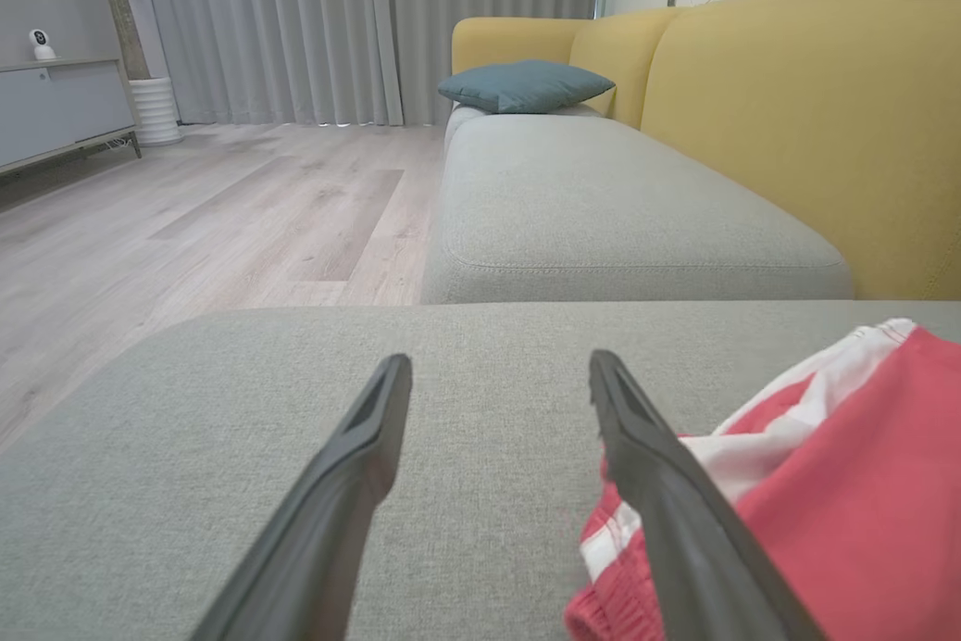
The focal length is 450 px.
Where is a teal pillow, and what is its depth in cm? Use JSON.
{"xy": [531, 86], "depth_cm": 148.1}
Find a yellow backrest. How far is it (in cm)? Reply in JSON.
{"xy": [878, 97], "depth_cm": 58.0}
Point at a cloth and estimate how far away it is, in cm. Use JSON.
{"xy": [893, 466], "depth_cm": 19.6}
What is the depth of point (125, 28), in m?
2.431
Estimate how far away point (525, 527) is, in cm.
19.5
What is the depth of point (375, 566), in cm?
18.1
